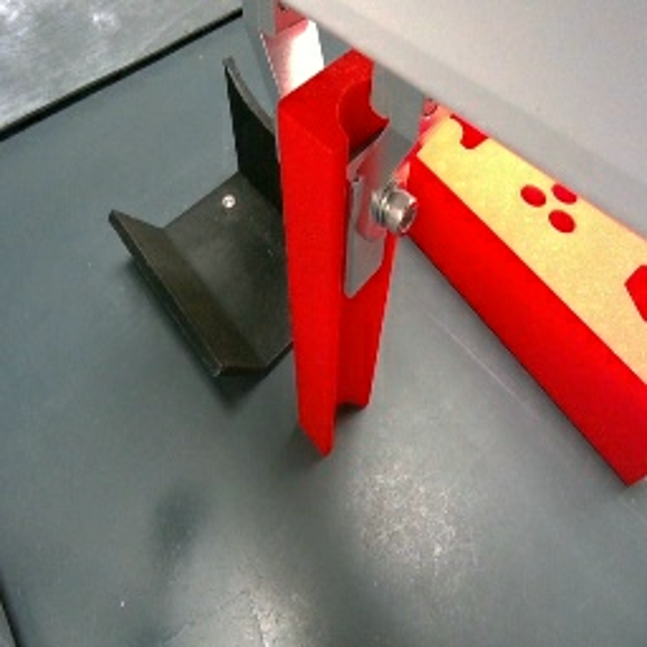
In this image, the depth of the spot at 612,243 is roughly 0.22 metres.
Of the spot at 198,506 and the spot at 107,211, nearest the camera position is the spot at 198,506.
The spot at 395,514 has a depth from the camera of 0.20 metres.
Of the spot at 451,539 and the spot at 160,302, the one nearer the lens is the spot at 451,539.
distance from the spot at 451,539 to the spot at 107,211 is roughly 0.29 metres
